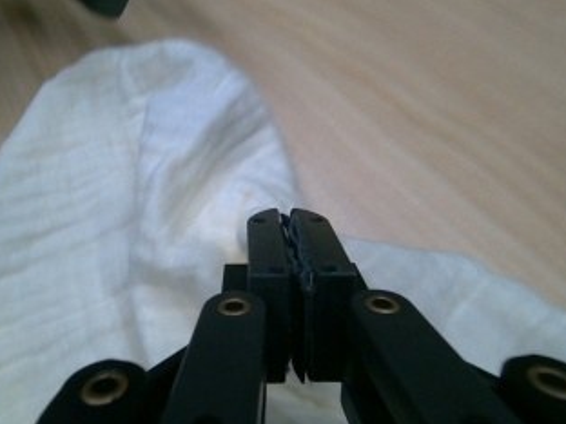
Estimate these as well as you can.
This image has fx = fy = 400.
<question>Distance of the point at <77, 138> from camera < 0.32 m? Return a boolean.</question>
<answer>True</answer>
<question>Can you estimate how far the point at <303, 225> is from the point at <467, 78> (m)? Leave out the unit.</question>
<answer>0.165</answer>
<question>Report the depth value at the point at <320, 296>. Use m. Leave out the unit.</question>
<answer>0.074</answer>
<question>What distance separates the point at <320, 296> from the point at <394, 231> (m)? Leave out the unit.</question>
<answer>0.098</answer>
